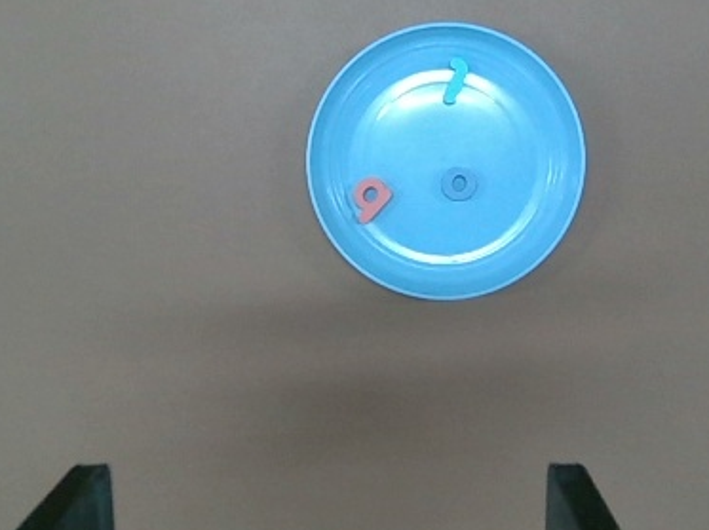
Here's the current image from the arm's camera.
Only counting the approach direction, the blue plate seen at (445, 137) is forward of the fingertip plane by 38cm.
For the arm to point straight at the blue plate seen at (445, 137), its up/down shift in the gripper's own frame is 8cm up.
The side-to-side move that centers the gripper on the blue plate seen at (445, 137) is 6cm right.
